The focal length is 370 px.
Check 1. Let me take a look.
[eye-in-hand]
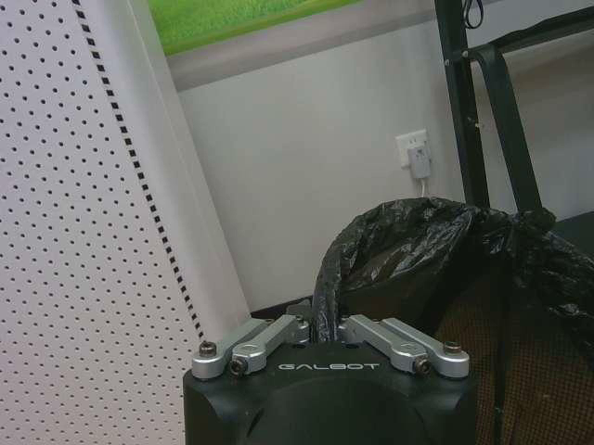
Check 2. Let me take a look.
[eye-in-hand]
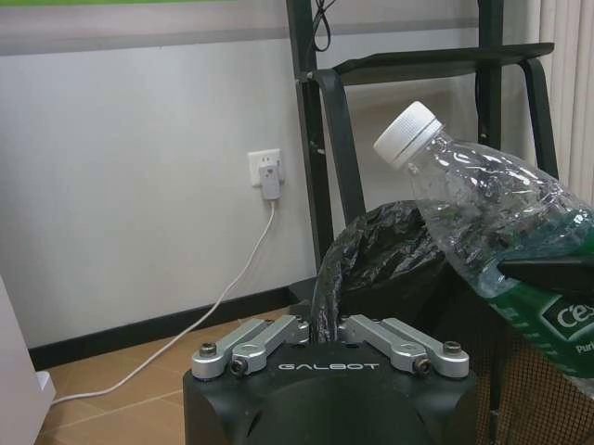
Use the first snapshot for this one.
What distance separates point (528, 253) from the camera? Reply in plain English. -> The distance between the lens and point (528, 253) is 27.4cm.
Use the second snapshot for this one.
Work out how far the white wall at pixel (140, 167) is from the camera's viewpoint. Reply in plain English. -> The depth of the white wall at pixel (140, 167) is 84.8cm.
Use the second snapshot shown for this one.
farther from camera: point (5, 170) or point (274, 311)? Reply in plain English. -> Comparing point (274, 311) and point (5, 170), the more distant object is point (274, 311).
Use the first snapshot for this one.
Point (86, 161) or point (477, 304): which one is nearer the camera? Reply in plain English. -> Between point (86, 161) and point (477, 304), the lens is nearest to point (477, 304).
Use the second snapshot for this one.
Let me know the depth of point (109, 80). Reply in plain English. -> Point (109, 80) has a depth from the camera of 78.9cm.
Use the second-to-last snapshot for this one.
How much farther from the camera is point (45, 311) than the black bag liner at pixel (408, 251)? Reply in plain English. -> Relative to the black bag liner at pixel (408, 251), point (45, 311) is further back by 21.0cm.
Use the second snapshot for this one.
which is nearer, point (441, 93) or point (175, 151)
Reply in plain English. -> For point (441, 93) versus point (175, 151), closer to the camera is point (175, 151).
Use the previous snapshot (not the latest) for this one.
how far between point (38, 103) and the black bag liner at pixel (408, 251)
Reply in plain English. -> Taking depth into account, point (38, 103) and the black bag liner at pixel (408, 251) are 43.1cm apart.
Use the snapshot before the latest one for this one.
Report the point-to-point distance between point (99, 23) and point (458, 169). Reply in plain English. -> The Euclidean distance from point (99, 23) to point (458, 169) measures 91.1cm.
